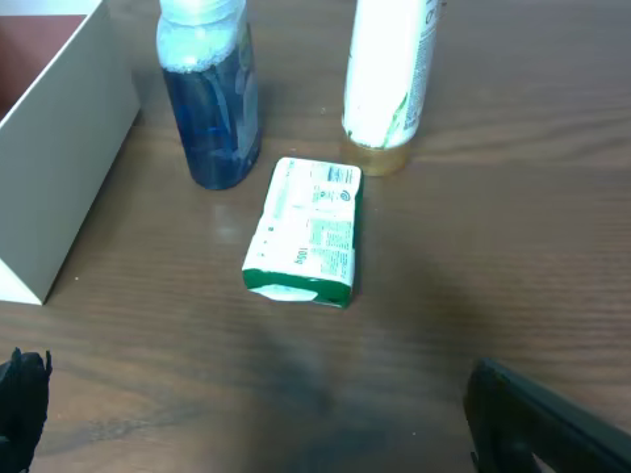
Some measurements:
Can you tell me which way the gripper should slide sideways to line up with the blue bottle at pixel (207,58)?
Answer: left
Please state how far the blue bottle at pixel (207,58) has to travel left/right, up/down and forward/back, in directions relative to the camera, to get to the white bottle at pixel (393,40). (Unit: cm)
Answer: 9.6 right, 0.9 up and 0.2 back
